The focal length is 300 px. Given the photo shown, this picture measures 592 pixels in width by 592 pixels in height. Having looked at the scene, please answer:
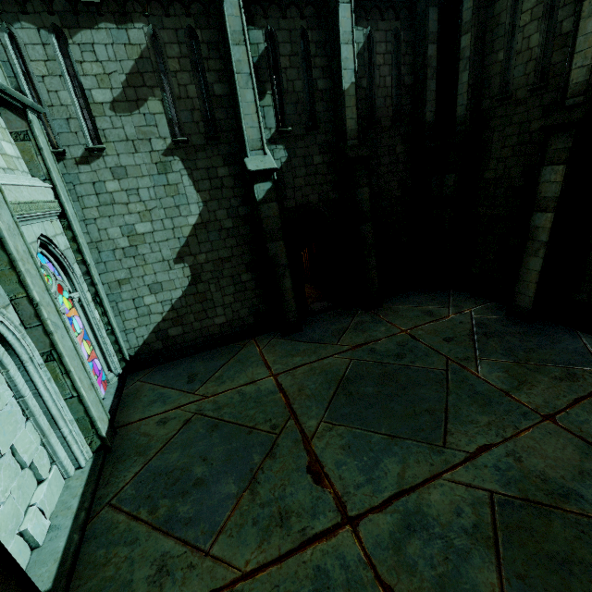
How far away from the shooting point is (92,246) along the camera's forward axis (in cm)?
814

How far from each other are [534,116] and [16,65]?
13.1 meters

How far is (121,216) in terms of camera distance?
822 cm

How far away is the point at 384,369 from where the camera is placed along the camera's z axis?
7582 millimetres

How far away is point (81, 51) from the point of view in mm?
7020

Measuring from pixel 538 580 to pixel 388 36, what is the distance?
13.0m

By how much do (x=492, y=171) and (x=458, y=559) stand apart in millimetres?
10414

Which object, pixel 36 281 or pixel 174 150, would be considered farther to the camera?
pixel 174 150

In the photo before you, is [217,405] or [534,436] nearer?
[534,436]

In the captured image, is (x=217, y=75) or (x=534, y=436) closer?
(x=534, y=436)

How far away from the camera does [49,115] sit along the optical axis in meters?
7.15

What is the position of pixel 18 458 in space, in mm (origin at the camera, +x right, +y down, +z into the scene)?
(-4384, 2569, 4684)

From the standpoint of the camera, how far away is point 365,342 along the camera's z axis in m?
8.86

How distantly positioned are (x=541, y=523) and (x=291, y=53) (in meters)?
11.6

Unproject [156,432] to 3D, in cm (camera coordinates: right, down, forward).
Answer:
(-311, 305, 661)

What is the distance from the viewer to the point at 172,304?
920 centimetres

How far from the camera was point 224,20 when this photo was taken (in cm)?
740

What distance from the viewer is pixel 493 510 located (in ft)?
14.1

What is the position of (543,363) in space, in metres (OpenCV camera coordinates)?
(5.84, 1.60, 6.98)

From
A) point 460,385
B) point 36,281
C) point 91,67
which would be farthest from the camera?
point 91,67

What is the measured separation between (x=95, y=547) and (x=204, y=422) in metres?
2.58

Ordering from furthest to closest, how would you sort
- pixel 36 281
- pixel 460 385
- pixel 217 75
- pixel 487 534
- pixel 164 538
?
pixel 217 75
pixel 460 385
pixel 36 281
pixel 164 538
pixel 487 534

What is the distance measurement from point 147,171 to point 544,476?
423 inches
